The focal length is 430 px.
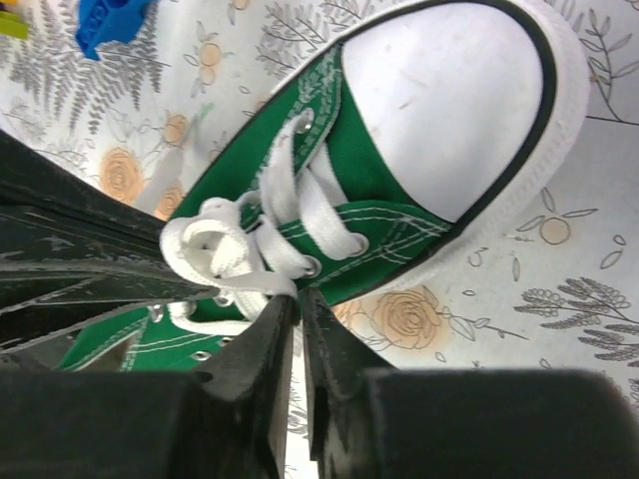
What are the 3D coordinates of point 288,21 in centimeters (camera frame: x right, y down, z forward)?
(-1.4, -9.6, 19.0)

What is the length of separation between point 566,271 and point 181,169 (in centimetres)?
18.6

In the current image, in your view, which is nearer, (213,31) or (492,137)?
(492,137)

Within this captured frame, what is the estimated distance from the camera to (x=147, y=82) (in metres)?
0.24

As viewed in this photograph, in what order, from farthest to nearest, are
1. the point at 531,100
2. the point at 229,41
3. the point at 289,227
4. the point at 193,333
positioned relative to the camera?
the point at 229,41 > the point at 193,333 > the point at 289,227 > the point at 531,100

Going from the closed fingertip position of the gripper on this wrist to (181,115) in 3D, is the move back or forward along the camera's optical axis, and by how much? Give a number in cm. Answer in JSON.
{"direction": "forward", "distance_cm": 7.9}

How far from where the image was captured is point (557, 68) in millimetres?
115

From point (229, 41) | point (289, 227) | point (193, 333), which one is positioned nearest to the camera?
point (289, 227)

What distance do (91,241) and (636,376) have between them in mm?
178

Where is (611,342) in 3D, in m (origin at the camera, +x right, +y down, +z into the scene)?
(0.099, 0.035, 0.150)

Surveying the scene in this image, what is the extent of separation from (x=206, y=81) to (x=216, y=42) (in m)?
0.02

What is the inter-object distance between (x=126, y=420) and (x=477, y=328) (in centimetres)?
15.8

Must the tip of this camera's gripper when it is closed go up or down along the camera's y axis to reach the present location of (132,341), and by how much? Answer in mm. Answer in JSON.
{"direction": "down", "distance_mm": 24}

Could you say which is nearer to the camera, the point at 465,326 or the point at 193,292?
the point at 193,292

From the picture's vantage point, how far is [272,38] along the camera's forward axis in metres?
0.20

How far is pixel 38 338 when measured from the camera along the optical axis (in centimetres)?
13.9

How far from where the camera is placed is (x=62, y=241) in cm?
11.0

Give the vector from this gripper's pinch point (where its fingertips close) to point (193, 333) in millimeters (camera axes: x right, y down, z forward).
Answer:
(-40, 16, 13)

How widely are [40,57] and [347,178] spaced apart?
0.26 meters

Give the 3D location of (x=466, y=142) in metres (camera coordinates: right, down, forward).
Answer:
(0.041, -0.027, 0.124)

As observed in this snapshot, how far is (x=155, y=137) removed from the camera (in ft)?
0.78

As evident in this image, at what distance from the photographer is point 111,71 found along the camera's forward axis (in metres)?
0.25

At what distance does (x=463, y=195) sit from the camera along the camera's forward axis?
129 mm

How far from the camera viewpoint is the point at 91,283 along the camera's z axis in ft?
0.43

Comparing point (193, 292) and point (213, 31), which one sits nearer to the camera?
point (193, 292)

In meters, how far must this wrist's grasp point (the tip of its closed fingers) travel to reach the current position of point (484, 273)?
0.07

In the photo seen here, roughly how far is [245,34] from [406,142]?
4.60 inches
